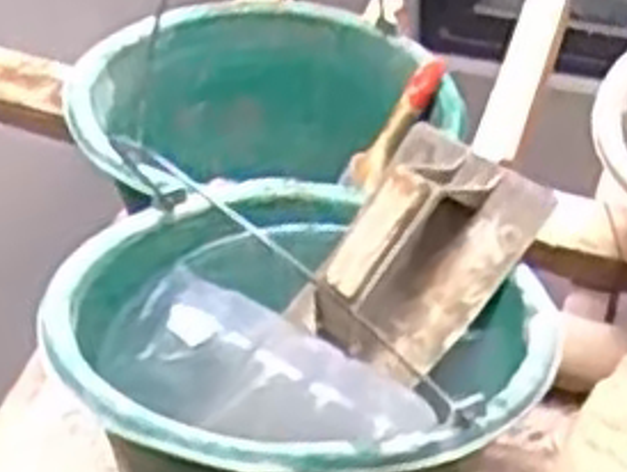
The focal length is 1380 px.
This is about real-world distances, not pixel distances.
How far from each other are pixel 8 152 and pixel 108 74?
546mm

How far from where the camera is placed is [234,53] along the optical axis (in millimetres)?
1056

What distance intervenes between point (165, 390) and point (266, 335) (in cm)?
6.0

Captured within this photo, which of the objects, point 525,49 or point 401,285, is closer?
point 401,285

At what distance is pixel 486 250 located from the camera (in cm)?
79.5

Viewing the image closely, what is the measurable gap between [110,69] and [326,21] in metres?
0.165

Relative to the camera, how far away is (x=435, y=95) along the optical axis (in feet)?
3.119

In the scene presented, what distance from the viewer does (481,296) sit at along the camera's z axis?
78.8cm

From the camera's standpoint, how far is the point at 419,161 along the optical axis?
83.0 centimetres

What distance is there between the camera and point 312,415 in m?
0.713

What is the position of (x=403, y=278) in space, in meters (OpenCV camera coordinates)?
(0.053, 0.025, 0.813)

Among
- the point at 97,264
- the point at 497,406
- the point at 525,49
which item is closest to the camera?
the point at 497,406

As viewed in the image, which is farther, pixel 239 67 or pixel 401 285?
pixel 239 67

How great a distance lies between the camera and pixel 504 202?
0.802 metres

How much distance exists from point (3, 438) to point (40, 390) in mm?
49

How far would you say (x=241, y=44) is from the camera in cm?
105.1

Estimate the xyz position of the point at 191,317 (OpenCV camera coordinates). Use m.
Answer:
(-0.063, 0.042, 0.716)

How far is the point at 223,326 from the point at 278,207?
0.143 meters

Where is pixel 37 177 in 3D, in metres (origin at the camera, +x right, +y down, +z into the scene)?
(-0.301, -0.063, 1.536)

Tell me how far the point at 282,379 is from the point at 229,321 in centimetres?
4.3

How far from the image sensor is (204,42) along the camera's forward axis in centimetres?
104.9

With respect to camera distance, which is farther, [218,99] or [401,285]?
[218,99]

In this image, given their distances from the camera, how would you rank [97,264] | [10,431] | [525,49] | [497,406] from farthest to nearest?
[525,49] > [10,431] > [97,264] > [497,406]
